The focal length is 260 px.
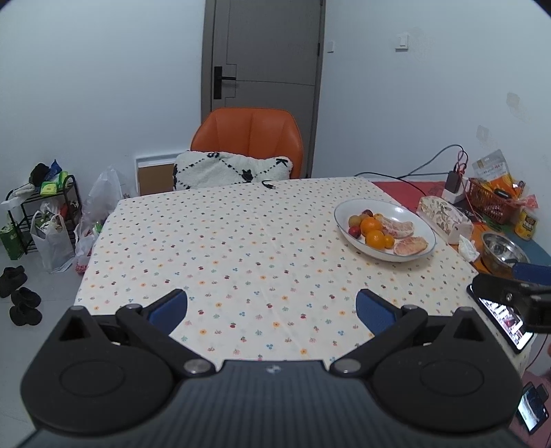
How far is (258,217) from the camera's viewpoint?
526 millimetres

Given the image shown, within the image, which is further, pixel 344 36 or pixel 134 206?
pixel 344 36

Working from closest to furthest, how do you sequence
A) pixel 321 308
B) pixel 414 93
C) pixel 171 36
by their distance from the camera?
pixel 321 308 < pixel 414 93 < pixel 171 36

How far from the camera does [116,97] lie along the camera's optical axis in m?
1.330

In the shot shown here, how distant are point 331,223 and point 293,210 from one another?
0.300 feet

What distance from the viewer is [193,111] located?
5.222ft

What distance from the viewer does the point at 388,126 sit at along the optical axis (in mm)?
1207

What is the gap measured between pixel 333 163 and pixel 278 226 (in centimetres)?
144.0

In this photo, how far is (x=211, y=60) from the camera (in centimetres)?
142.2

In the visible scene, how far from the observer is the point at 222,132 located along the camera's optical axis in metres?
1.050

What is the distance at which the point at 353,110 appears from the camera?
57.68 inches

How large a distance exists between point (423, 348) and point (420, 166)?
125.6cm

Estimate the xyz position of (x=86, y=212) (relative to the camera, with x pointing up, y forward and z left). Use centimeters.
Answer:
(12.0, 140.4, 126.5)

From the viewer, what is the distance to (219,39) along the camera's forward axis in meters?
1.357

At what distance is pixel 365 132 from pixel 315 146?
2.138 feet

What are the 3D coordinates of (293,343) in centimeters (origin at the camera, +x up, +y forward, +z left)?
(-13.3, 28.0, -2.4)

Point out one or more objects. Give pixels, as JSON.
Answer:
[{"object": "phone", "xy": [505, 322]}]

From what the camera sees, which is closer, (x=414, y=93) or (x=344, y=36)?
(x=414, y=93)
